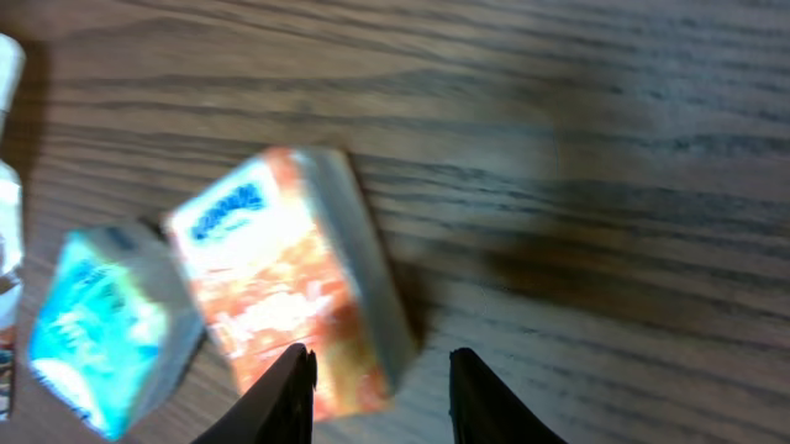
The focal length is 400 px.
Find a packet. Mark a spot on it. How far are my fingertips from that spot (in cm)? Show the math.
Where the fingertips would meet: pixel (390, 367), depth ≈ 9.5 cm
Packet: pixel (273, 234), depth ≈ 10.3 cm
Ahead = object depth - fingertip depth = 10.3 - 9.5 = 0.8 cm
Right of the fingertips ≈ -3.0 cm
Down from the fingertips ≈ -3.1 cm
Distance = √(ahead² + right² + down²) = √(0.8² + (-3.0)² + (-3.1)²) = 4.4 cm
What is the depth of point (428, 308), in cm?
12.3
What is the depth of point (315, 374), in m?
0.100
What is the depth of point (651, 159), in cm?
9.5
